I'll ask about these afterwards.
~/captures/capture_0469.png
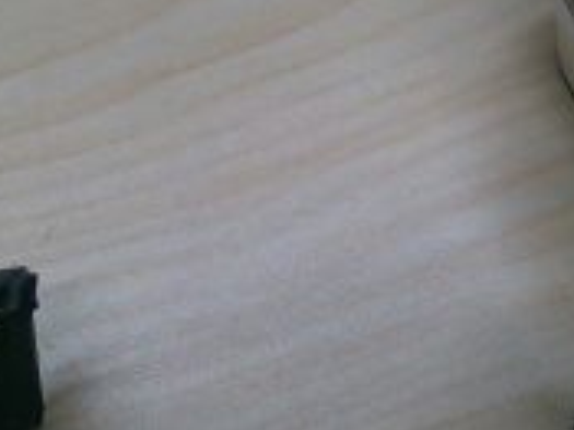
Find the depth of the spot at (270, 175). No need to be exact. 12 cm
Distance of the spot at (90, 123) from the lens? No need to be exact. 13 cm
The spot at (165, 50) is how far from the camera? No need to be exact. 14 cm
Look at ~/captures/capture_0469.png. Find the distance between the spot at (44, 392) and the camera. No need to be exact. 10 cm
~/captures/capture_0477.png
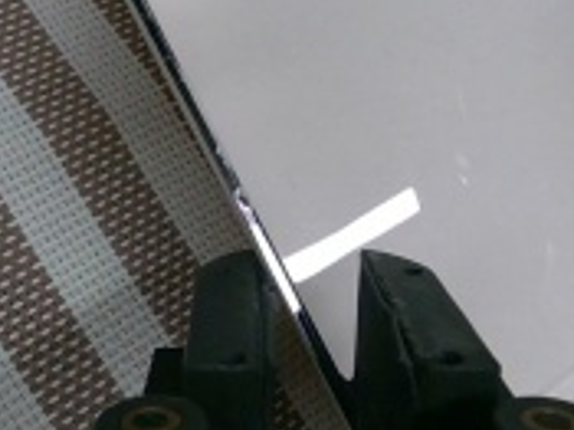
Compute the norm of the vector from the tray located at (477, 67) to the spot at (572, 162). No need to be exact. 3 cm
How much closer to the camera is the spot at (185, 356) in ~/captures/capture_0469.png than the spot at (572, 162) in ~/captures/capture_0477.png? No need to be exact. 4 cm
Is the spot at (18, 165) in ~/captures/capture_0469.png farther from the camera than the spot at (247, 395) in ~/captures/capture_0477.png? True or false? true
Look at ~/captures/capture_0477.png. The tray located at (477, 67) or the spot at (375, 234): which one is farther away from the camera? the tray located at (477, 67)
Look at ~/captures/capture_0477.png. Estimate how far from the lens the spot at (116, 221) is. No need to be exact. 12 cm
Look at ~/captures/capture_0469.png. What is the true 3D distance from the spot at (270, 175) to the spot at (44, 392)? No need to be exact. 5 cm
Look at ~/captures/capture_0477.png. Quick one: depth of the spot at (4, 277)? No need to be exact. 11 cm
